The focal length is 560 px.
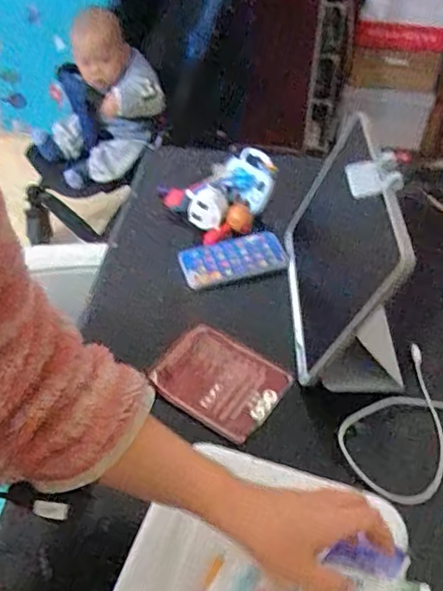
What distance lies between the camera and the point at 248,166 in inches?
34.70

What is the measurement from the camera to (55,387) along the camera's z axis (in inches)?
15.80

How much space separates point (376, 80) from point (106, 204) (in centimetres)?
95.4

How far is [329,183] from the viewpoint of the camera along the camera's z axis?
0.670 meters

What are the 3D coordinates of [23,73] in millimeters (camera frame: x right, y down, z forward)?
(-715, -799, 2061)

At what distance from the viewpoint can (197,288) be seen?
80.3 centimetres

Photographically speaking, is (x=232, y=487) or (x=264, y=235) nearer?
(x=232, y=487)

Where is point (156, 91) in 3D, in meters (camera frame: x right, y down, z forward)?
(-0.158, -0.495, 1.386)

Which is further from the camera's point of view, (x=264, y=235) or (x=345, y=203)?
(x=264, y=235)

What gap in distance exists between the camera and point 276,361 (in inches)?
27.88

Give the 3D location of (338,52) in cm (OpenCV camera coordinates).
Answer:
(36.4, -75.6, 178.6)

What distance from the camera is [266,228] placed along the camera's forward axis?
87.5 centimetres

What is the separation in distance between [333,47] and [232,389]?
1448 millimetres

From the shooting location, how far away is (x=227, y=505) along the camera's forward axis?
43.1 centimetres

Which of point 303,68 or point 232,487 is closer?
point 232,487

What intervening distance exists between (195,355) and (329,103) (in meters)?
1.400

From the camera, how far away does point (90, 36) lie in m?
1.364

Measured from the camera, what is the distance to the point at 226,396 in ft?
2.246

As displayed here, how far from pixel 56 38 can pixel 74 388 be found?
1894 mm

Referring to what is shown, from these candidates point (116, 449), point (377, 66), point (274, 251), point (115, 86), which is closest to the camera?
point (116, 449)

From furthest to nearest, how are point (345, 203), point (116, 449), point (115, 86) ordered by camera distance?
point (115, 86), point (345, 203), point (116, 449)

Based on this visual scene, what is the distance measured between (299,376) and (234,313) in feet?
0.434

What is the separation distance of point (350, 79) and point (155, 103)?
750 millimetres
